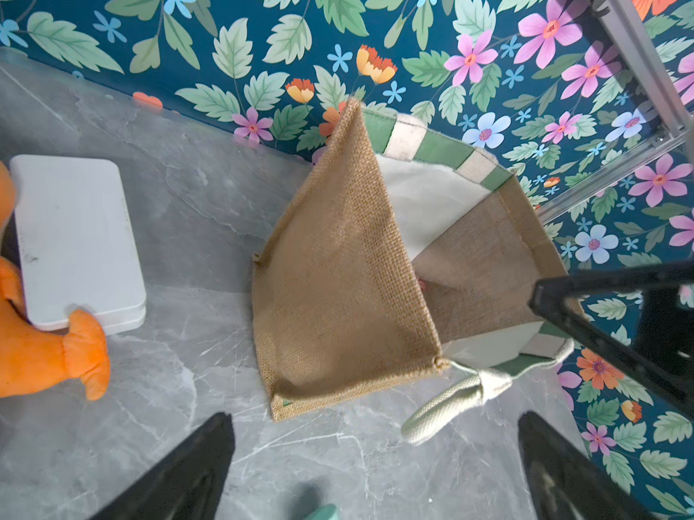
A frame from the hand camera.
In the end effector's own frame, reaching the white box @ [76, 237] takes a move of 24.2 centimeters to the left, 0.0 centimeters up and 15.2 centimeters forward.
